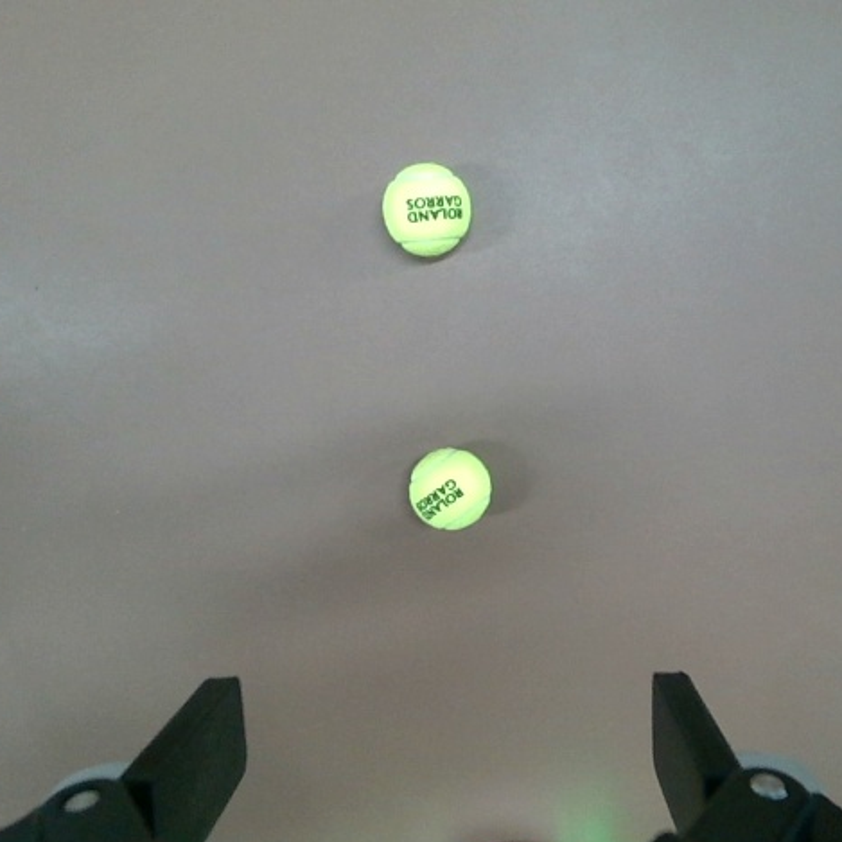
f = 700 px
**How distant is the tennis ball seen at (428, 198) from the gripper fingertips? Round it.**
Around 42 cm, I'd say.

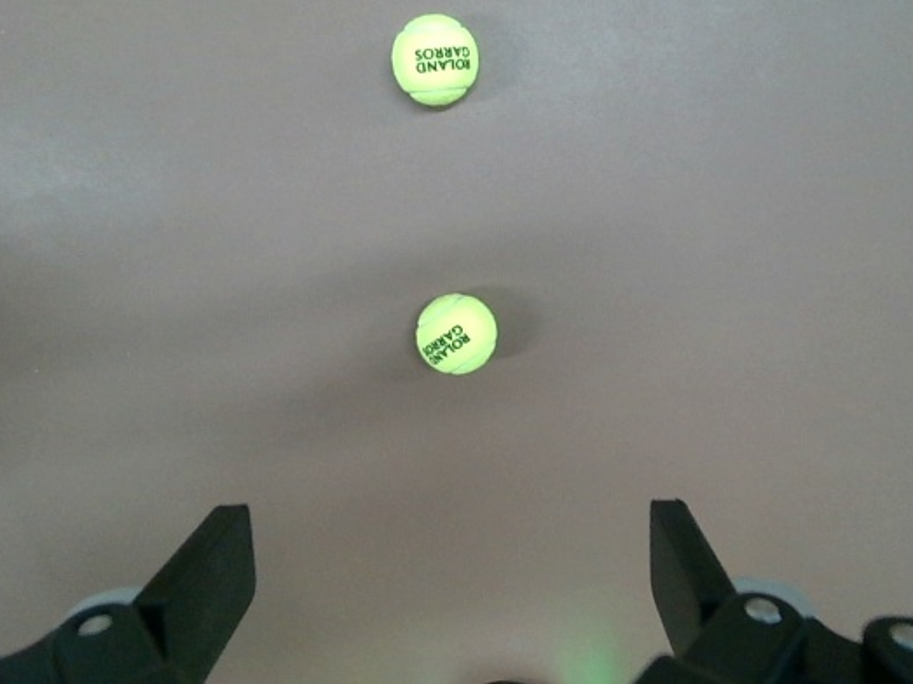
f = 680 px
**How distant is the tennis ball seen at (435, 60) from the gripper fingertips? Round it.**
Around 41 cm, I'd say.

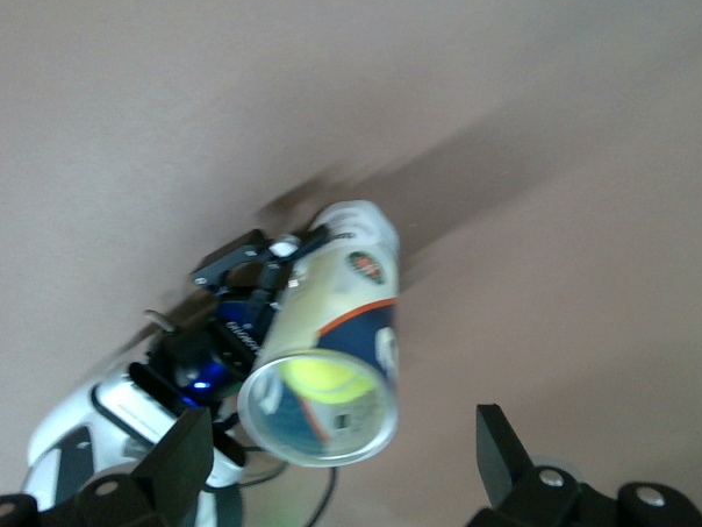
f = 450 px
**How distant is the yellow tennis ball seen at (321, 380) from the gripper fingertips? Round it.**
Around 7 cm, I'd say.

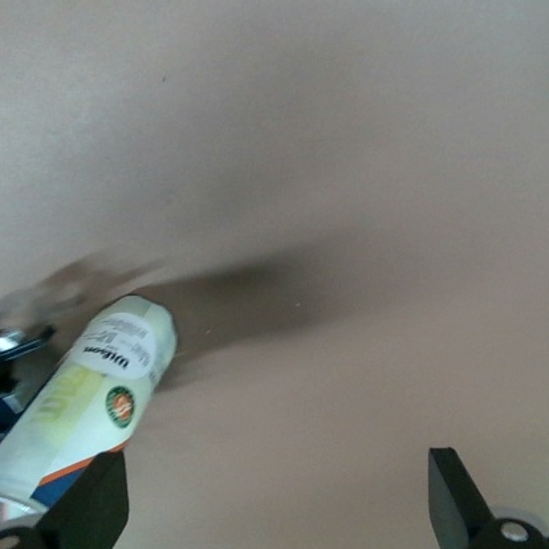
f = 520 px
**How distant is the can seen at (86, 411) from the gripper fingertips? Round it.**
Around 22 cm, I'd say.

